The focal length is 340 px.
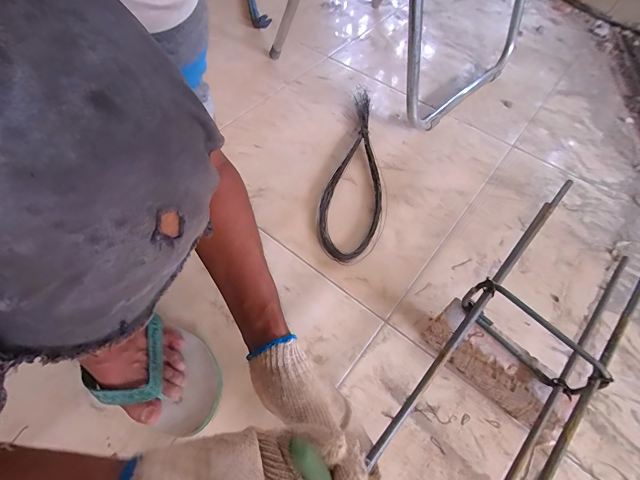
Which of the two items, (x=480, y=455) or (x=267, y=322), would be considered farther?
(x=480, y=455)

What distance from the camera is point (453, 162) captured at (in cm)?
68.8

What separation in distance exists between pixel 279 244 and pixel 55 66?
1.551ft

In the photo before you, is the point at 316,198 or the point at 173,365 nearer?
the point at 173,365

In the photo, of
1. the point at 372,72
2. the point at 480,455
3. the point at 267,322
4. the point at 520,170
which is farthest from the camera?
the point at 372,72

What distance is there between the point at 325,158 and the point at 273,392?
474 mm

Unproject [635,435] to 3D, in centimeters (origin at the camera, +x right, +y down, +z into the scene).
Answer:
(40.1, 24.9, 43.4)

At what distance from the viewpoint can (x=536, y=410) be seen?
1.311 feet

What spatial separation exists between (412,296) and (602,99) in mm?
717

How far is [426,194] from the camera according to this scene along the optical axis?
0.64m

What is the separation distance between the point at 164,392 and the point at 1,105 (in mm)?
411

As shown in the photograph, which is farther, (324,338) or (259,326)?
(324,338)

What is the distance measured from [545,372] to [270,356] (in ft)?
1.04

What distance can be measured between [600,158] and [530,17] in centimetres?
56.8

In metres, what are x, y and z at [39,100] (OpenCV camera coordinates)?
(-0.084, -0.042, 0.102)

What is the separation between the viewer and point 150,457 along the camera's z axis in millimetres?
176

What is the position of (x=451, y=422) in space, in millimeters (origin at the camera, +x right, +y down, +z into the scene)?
(170, 236, 441)

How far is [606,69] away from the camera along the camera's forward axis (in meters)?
0.89

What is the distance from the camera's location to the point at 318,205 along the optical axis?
23.94 inches

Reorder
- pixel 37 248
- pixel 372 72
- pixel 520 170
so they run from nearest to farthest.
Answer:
pixel 37 248
pixel 520 170
pixel 372 72

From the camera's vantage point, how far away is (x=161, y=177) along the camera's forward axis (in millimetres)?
133

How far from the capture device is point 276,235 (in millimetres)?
581

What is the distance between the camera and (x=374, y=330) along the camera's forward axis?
506 millimetres
